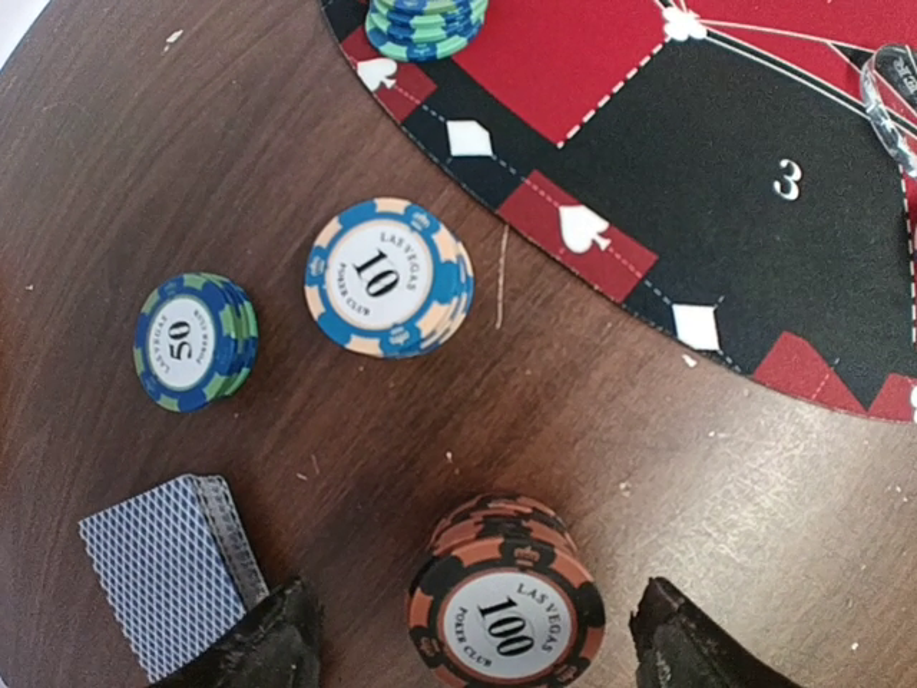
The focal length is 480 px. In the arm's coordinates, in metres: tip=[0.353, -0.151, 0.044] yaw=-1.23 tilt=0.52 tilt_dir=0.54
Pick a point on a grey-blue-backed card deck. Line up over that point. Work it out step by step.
Grey-blue-backed card deck: pixel (165, 574)
Where the gripper would land: (477, 608)
Gap right in the image ≈ -0.100 m
Gap up in the image ≈ -0.012 m (as if seen from straight overhead; perspective puts the point's pixel above the landing spot)
Image right, in the arm's axes = (cos(yaw), sin(yaw)) = (cos(-1.23), sin(-1.23)) = (0.334, -0.942)
Image up, in the arm's axes = (-sin(yaw), cos(yaw)) = (0.942, 0.334)
Move = gap right * image right + gap up * image up = -0.100 * (0.334, -0.942) + (-0.012) * (0.942, 0.334) = (-0.045, 0.090) m
Target = tip + move = (0.353, -0.151) + (-0.045, 0.090) = (0.308, -0.061) m
Length of the move = sqrt((-0.045)^2 + 0.090^2) = 0.101 m
Lined up already (within 0.02 m)? 0.101 >= 0.02, so no
